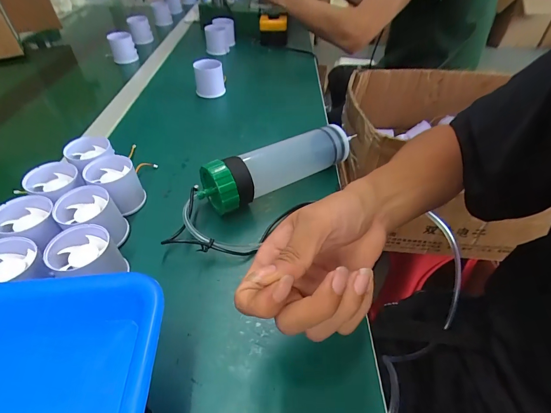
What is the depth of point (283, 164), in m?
0.353
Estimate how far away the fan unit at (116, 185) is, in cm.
35.9
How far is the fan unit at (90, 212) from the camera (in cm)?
31.7
